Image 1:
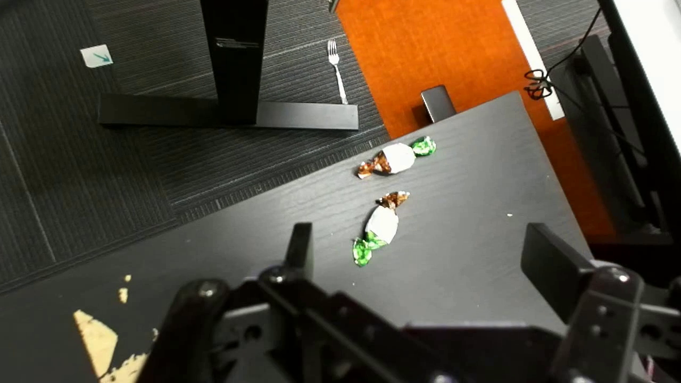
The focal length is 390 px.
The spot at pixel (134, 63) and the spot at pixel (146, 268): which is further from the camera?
The spot at pixel (134, 63).
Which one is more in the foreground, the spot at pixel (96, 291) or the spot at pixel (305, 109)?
The spot at pixel (96, 291).
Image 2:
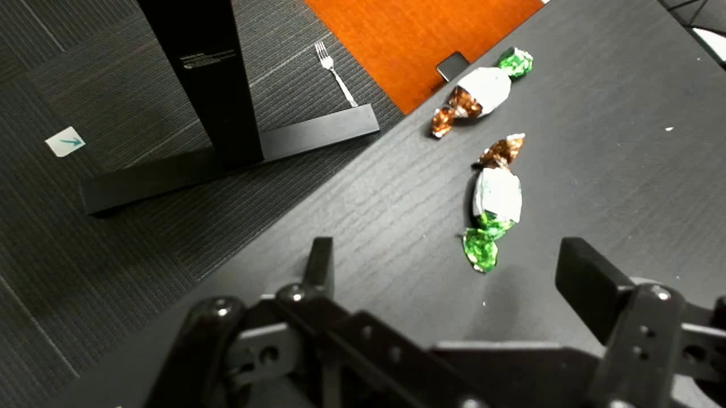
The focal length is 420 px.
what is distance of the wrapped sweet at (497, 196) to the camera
About 18.2 centimetres.
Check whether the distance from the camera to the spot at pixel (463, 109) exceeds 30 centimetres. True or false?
False.
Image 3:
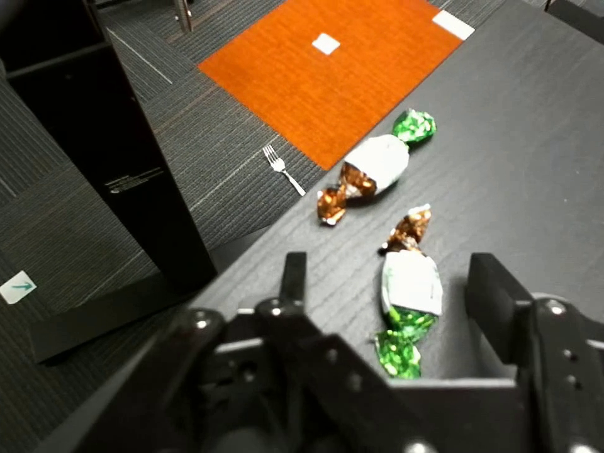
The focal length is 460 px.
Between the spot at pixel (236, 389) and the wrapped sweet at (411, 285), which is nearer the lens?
The spot at pixel (236, 389).
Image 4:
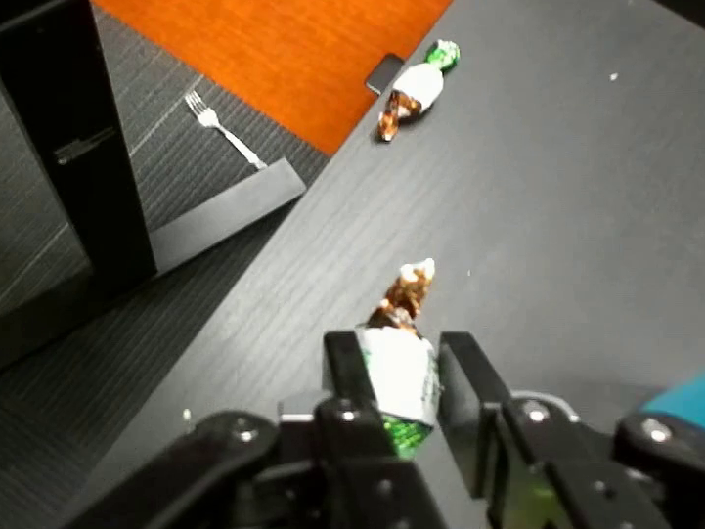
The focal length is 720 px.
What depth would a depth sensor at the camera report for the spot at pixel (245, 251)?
About 113.0 centimetres.
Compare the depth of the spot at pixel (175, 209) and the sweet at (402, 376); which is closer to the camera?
The sweet at (402, 376).
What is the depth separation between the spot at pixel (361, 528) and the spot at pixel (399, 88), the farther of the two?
About 27.4 centimetres.
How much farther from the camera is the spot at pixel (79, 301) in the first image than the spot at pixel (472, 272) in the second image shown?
4.9 centimetres.
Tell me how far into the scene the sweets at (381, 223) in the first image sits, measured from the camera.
About 28.2 centimetres.
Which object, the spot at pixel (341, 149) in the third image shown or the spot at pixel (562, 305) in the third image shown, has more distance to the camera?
The spot at pixel (341, 149) in the third image shown.
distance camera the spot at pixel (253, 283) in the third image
About 17.2 centimetres.
